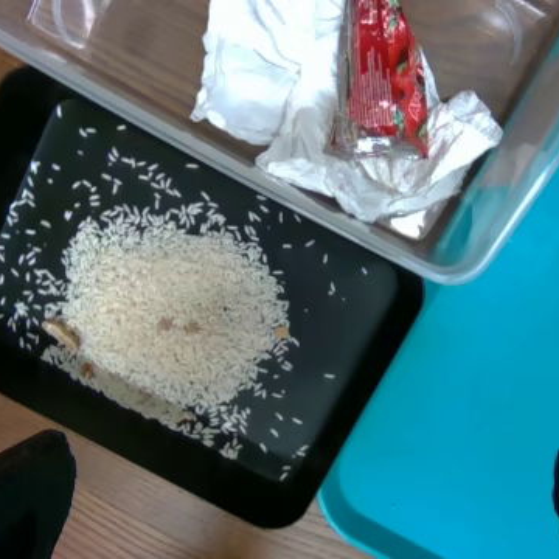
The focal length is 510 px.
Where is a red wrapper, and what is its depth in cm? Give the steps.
Position in the image: (379, 126)
Endpoints: (339, 78), (424, 78)
Size in pixels = 424 - 339 = 85 px
Physical size ~ 4.6 cm
Distance from the camera = focal length * physical size / size in pixels = 510 * 4.6 / 85 = 27.6 cm
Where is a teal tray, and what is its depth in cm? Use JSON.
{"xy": [493, 390], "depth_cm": 32.7}
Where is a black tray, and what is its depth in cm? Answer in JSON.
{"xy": [241, 483], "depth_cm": 33.3}
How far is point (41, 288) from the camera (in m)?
0.331
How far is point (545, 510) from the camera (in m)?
0.335
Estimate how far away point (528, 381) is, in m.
0.325
